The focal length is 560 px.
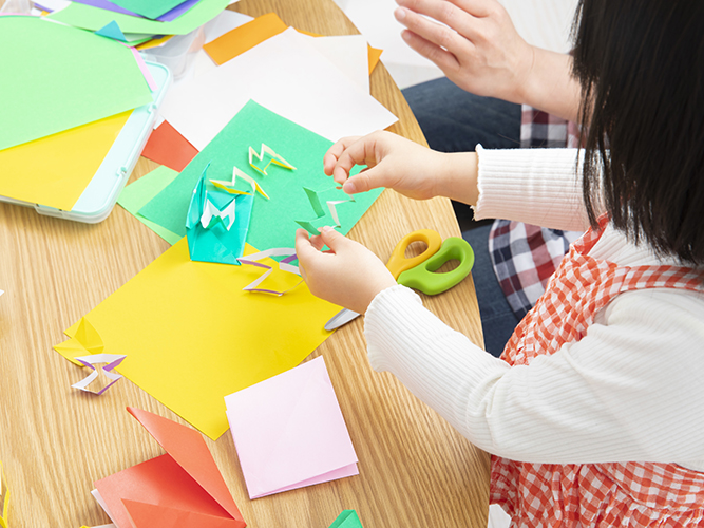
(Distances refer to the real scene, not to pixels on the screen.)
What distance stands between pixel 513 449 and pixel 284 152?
0.42 metres

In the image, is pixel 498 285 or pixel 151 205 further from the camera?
pixel 498 285

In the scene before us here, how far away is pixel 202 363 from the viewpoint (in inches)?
21.8

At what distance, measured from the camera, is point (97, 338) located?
1.84 ft

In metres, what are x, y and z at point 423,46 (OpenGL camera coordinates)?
(0.10, 0.30, -0.77)

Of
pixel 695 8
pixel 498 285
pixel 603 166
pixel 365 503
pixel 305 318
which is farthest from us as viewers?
pixel 498 285

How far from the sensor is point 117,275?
23.7 inches

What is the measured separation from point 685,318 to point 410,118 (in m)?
0.43

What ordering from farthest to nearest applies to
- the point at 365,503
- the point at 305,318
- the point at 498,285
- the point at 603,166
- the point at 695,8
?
the point at 498,285, the point at 305,318, the point at 365,503, the point at 603,166, the point at 695,8

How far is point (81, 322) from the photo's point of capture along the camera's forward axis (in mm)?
561

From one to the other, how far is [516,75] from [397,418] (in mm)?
528

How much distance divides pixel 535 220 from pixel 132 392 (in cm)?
48

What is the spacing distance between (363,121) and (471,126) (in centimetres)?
28

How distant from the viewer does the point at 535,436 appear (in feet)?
1.55

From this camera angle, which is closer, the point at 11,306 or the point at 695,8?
the point at 695,8

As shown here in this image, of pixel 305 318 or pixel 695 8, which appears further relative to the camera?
pixel 305 318

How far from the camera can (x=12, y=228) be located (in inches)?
24.4

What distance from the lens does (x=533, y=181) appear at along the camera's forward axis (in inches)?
24.8

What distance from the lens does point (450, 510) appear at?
50 centimetres

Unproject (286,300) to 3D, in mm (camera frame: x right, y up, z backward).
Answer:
(-70, -39, -596)

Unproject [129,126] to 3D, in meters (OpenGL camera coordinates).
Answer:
(-0.27, 0.17, -0.68)

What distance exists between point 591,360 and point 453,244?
0.69ft

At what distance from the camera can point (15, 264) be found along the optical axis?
601mm
